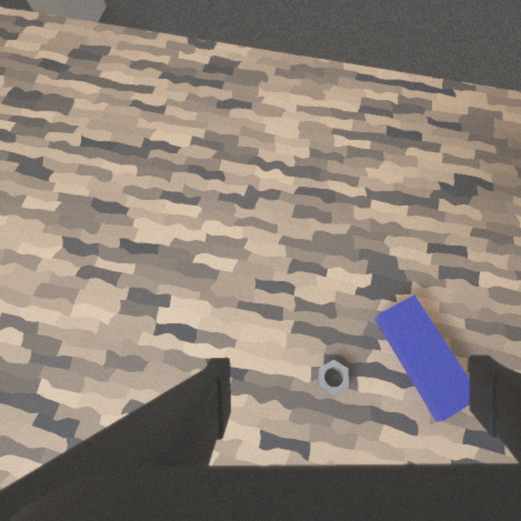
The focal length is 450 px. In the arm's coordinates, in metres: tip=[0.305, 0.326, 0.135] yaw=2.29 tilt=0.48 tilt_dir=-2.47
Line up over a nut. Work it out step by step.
Nut: pixel (343, 376)
Spot straight below the gripper: (315, 406)
Error right in the picture ≈ 0.019 m
Error up in the picture ≈ 0.018 m
Picture right, in the arm's axes = (cos(yaw), sin(yaw)) = (cos(2.29), sin(2.29)) = (-0.659, 0.752)
Picture up, in the arm's axes = (-sin(yaw), cos(yaw)) = (-0.752, -0.659)
Move = error right * picture right + error up * picture up = 0.019 * (-0.659, 0.752) + 0.018 * (-0.752, -0.659) = (-0.026, 0.002) m
Target = tip + move = (0.305, 0.326) + (-0.026, 0.002) = (0.279, 0.328) m
Length of the move = sqrt((-0.026)^2 + 0.002^2) = 0.026 m
Lined up already (within 0.02 m)? 0.026 >= 0.02, so no
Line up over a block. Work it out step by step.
Block: pixel (426, 358)
Spot straight below the gripper: (315, 406)
Error right in the picture ≈ 0.072 m
Error up in the picture ≈ 0.030 m
Picture right, in the arm's axes = (cos(yaw), sin(yaw)) = (cos(2.29), sin(2.29)) = (-0.659, 0.752)
Picture up, in the arm's axes = (-sin(yaw), cos(yaw)) = (-0.752, -0.659)
Move = error right * picture right + error up * picture up = 0.072 * (-0.659, 0.752) + 0.030 * (-0.752, -0.659) = (-0.070, 0.034) m
Target = tip + move = (0.305, 0.326) + (-0.070, 0.034) = (0.235, 0.360) m
Length of the move = sqrt((-0.070)^2 + 0.034^2) = 0.078 m
Lined up already (within 0.02 m)? 0.078 >= 0.02, so no
